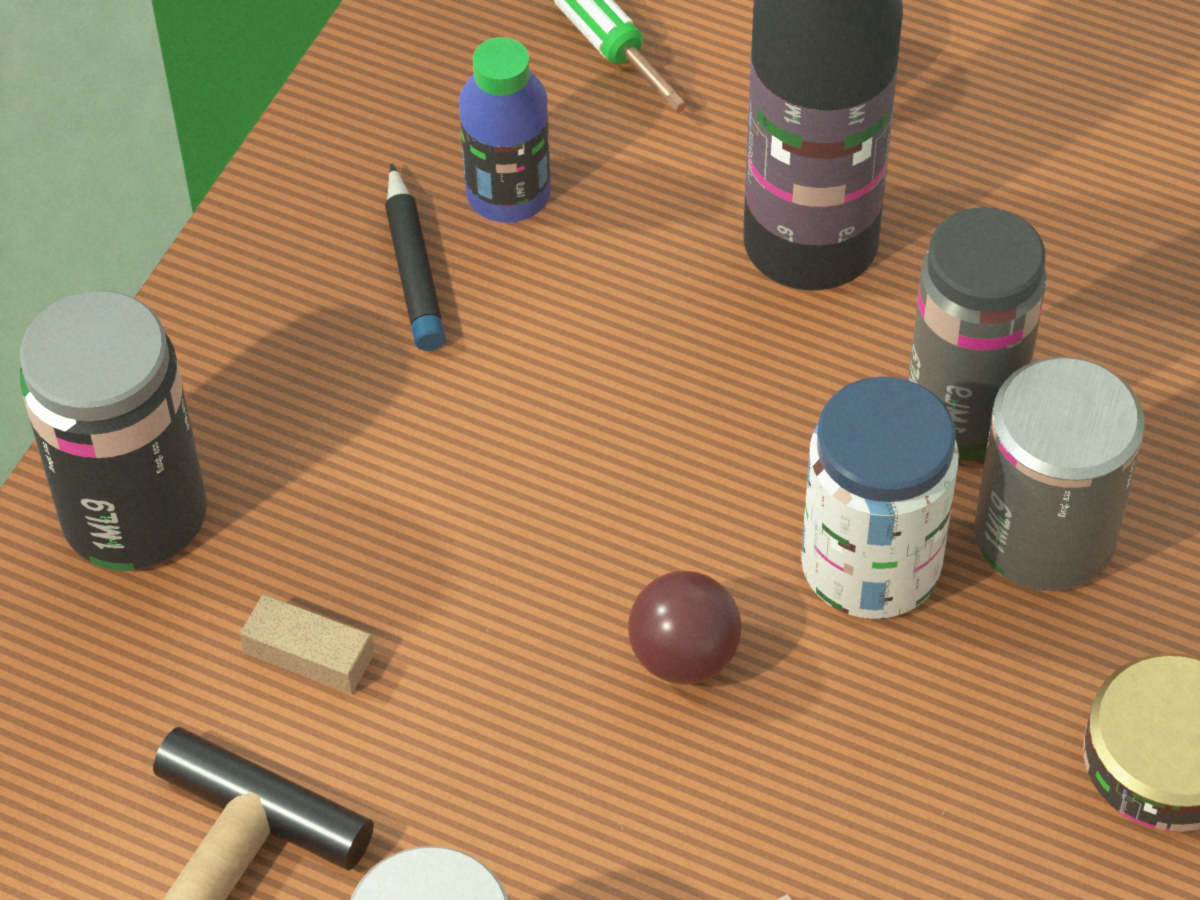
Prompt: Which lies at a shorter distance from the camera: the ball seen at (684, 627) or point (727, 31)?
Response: the ball seen at (684, 627)

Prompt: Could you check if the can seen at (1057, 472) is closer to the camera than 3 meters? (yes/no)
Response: yes

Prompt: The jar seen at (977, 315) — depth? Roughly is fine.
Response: ~1.5 meters

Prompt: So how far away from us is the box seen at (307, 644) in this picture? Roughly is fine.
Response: ~1.5 meters

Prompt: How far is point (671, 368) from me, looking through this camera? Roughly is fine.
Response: ~1.6 meters

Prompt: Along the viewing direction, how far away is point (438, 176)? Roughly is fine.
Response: ~1.7 meters

